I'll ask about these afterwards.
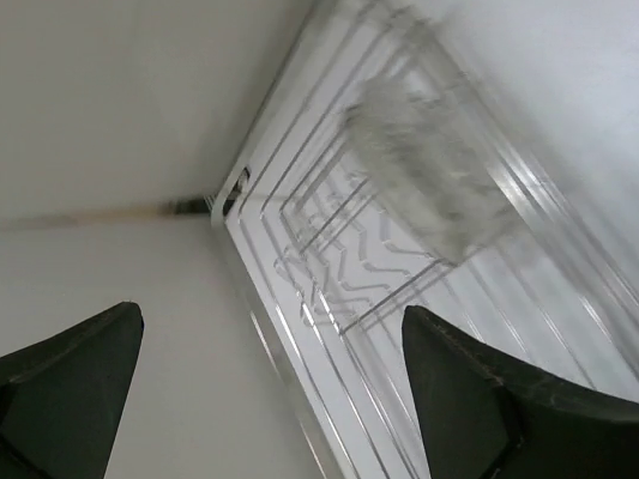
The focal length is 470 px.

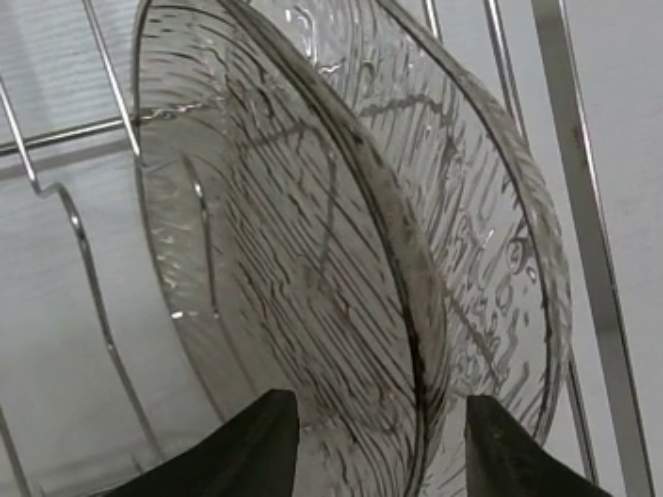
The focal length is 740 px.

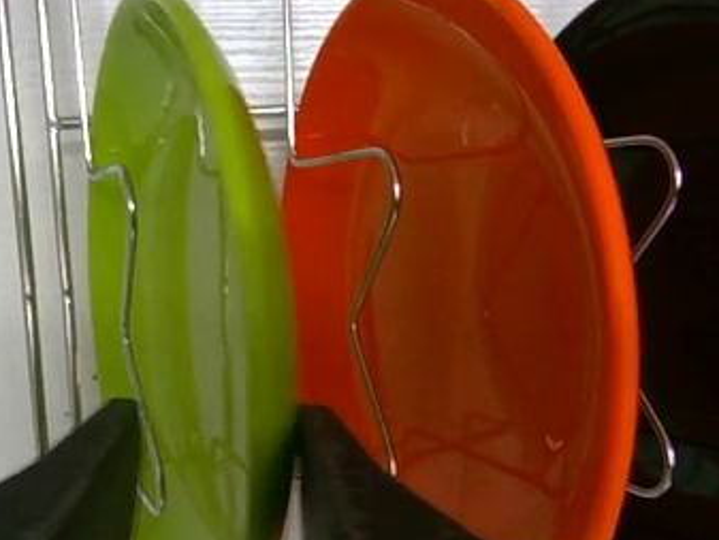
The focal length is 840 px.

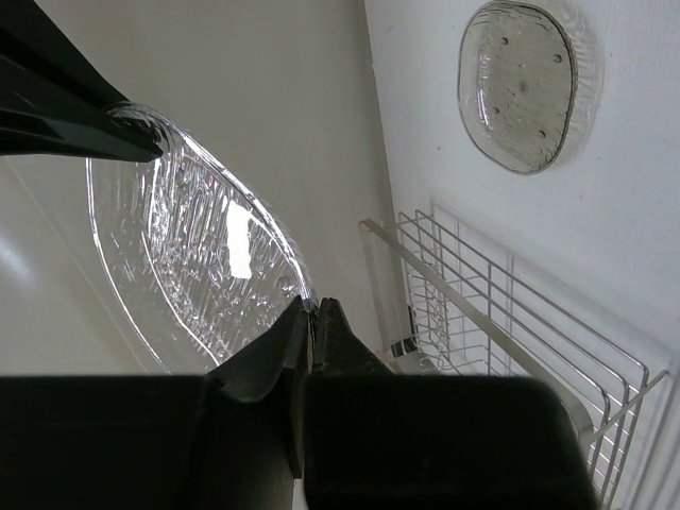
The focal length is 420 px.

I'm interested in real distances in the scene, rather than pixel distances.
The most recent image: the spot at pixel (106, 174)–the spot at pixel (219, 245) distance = 69 mm
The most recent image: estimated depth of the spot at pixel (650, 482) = 399 mm
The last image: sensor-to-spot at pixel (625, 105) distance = 293 mm
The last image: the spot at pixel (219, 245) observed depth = 179 mm
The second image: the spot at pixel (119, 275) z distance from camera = 256 mm
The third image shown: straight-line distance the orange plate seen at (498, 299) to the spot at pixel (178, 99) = 71 mm
